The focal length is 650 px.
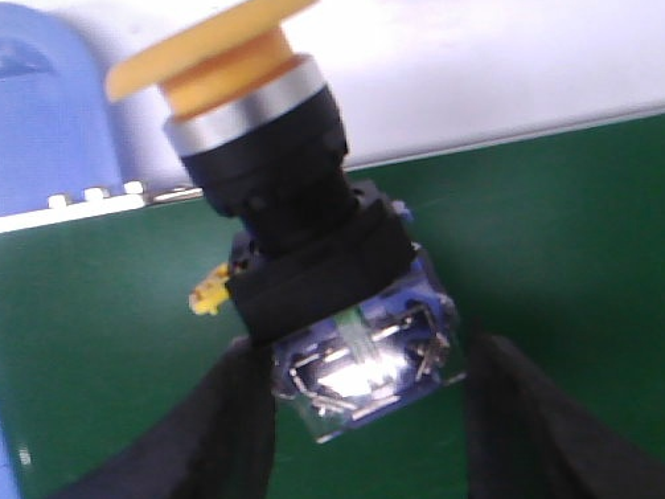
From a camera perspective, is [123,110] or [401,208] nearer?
[401,208]

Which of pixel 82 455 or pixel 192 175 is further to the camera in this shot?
pixel 82 455

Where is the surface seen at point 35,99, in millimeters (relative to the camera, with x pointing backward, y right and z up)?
(-280, -124, 62)

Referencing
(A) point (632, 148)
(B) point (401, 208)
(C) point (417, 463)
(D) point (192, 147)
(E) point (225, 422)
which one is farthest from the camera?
(C) point (417, 463)

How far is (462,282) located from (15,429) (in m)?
0.164

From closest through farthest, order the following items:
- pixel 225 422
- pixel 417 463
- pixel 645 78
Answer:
1. pixel 225 422
2. pixel 417 463
3. pixel 645 78

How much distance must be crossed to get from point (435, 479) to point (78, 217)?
15.0cm

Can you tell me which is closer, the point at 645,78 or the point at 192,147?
the point at 192,147

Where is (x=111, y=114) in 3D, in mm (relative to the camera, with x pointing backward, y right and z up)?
(-256, -85, 52)

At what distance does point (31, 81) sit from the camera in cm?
27.7

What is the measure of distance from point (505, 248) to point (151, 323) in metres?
0.122

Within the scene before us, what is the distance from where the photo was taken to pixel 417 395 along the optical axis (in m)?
0.124

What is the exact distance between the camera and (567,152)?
204 mm

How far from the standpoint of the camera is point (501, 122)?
0.261 meters

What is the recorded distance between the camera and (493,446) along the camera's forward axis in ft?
0.316

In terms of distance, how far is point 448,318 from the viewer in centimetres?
12.0

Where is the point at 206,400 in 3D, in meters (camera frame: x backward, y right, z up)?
(-0.090, -0.017, -0.020)

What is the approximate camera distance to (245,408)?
0.092 meters

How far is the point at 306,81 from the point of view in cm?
10.5

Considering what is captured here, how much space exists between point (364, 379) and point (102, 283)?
0.448 ft

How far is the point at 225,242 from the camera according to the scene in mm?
220

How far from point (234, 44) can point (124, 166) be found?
17.3cm

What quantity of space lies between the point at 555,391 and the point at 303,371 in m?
0.046
